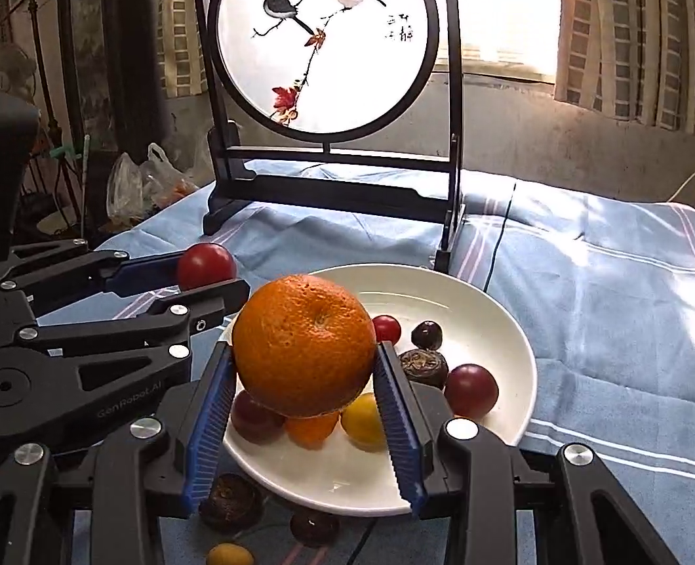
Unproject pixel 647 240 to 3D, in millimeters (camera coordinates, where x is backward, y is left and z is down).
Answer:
(-466, -439, -49)

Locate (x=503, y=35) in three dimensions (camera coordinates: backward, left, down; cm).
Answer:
(-88.1, -43.9, -64.5)

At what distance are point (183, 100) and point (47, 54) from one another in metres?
0.994

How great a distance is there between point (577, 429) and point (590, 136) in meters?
0.947

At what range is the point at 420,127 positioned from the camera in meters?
1.122

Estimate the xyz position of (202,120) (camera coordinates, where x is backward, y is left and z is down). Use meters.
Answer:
(-1.384, 0.546, -0.616)

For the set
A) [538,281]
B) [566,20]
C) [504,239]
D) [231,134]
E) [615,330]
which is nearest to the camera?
[615,330]

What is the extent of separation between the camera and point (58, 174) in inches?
70.49

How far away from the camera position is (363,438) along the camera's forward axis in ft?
0.835

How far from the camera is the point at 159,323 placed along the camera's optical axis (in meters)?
0.139

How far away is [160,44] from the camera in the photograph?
1.020 meters

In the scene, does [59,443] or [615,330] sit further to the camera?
[615,330]

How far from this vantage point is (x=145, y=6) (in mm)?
1197

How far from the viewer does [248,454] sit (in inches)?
9.84

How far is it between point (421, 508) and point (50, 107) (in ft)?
7.907

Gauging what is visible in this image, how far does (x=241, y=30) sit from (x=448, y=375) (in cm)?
46.8

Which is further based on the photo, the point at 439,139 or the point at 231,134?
the point at 439,139

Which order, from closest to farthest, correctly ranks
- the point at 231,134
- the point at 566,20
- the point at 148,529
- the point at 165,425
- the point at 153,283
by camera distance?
the point at 148,529
the point at 165,425
the point at 153,283
the point at 231,134
the point at 566,20

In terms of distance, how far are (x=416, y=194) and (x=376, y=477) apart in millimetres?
350

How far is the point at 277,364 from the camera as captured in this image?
109 mm

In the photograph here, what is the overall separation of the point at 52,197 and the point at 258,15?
268.9 centimetres

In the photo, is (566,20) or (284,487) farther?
(566,20)

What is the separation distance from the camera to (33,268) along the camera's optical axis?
0.485 feet
